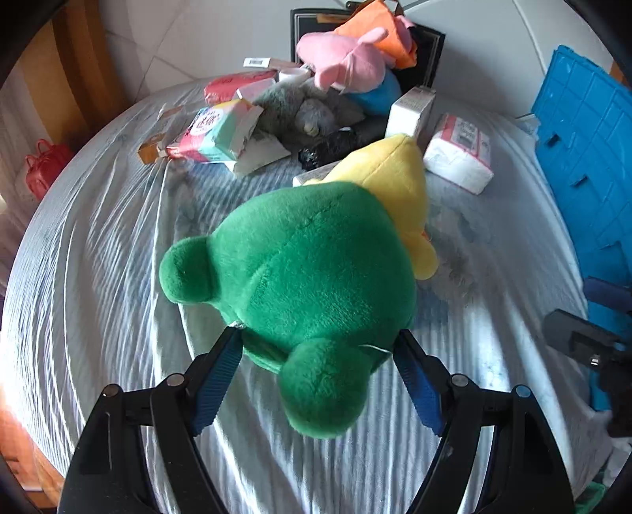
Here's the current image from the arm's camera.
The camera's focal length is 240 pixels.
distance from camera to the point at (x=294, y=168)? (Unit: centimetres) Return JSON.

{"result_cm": 26.6}

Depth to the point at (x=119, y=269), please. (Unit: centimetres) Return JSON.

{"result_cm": 20.1}

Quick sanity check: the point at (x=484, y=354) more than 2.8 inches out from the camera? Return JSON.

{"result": true}

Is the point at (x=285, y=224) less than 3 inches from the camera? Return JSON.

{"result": false}

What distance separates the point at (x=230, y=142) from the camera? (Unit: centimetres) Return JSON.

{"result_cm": 22.8}

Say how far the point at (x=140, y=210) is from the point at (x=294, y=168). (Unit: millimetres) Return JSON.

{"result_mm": 197}

